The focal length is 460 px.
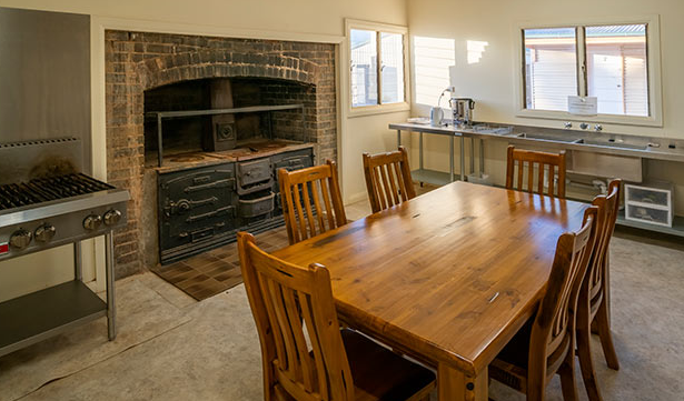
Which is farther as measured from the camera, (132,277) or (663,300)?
(132,277)

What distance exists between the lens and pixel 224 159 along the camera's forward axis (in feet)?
13.4

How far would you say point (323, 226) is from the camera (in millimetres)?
2489

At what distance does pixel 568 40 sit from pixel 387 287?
4212 mm

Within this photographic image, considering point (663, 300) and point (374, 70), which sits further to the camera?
point (374, 70)

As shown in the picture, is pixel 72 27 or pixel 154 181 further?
pixel 154 181

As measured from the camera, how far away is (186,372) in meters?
2.48

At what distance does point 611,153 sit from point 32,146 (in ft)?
14.5

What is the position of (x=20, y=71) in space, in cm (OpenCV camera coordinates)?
(-192, -77, 290)

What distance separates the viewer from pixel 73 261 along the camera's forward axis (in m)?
3.27

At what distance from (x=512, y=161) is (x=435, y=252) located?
52.6 inches

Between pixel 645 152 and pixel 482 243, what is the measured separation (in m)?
2.70

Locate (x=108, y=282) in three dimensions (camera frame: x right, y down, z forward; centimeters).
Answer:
(-130, 46, 267)

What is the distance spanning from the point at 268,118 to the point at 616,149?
3566mm

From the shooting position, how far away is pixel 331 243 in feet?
7.02

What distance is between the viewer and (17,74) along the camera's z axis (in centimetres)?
289

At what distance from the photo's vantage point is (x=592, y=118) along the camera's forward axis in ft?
15.0

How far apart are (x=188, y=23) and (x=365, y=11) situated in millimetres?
2276

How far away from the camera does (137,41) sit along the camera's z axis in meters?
3.48

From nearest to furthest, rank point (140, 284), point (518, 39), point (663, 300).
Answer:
point (663, 300) → point (140, 284) → point (518, 39)

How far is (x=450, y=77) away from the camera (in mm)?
5703

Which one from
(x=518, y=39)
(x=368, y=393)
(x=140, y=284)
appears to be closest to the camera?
(x=368, y=393)

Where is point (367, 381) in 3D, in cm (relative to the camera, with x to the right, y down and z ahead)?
(9, 63, 160)
